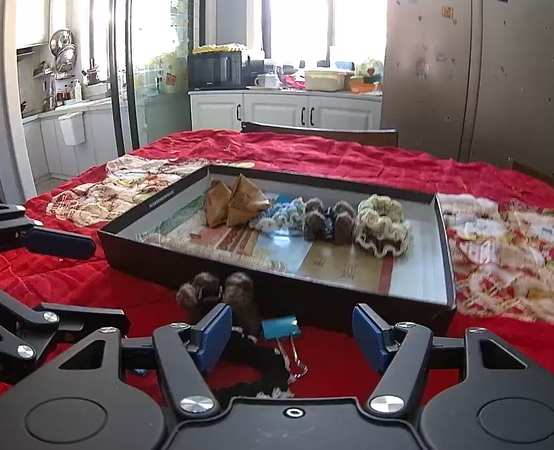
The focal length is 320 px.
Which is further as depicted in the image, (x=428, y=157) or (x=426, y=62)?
(x=426, y=62)

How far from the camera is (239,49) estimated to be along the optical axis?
190.4 cm

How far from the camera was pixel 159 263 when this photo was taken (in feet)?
0.866

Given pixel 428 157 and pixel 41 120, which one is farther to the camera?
pixel 41 120

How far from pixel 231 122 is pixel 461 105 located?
57.31 inches

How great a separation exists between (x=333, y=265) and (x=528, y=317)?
19.3cm

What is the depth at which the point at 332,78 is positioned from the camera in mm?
1835

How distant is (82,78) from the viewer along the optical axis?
3094 mm

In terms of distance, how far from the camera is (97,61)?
2.981m

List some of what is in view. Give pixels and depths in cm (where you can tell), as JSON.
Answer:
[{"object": "cream scrunchie", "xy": [382, 225], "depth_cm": 29.6}, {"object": "brown pom-pom tie", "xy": [222, 291]}, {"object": "shallow black tray", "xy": [278, 281], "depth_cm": 22.3}, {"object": "black-and-white scrunchie", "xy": [261, 367], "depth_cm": 19.1}]

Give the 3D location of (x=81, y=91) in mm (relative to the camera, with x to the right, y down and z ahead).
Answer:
(-2325, -1586, 3096)

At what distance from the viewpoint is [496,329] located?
20.8cm

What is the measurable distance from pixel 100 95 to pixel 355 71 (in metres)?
2.646

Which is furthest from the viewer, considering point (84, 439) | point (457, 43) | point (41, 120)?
point (41, 120)

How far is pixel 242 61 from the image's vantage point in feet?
6.348

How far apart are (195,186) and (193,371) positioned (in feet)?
1.287

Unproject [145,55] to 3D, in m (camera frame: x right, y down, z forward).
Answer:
(-0.904, -1.148, 1.848)

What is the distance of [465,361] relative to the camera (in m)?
0.066
